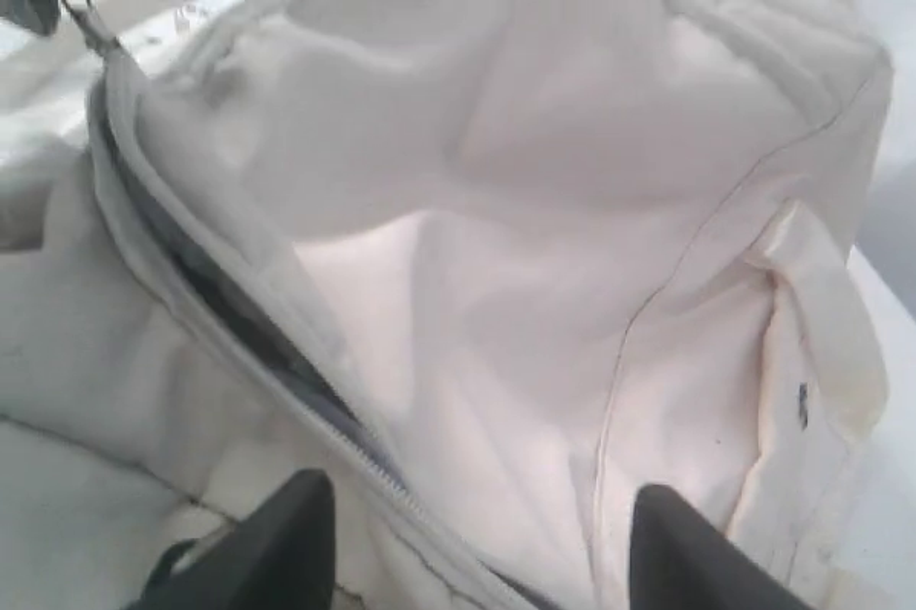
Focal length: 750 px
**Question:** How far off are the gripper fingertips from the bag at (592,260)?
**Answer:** It's 23.4 centimeters.

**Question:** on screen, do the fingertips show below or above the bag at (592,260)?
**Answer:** The fingertips appear below the bag at (592,260) in the photo.

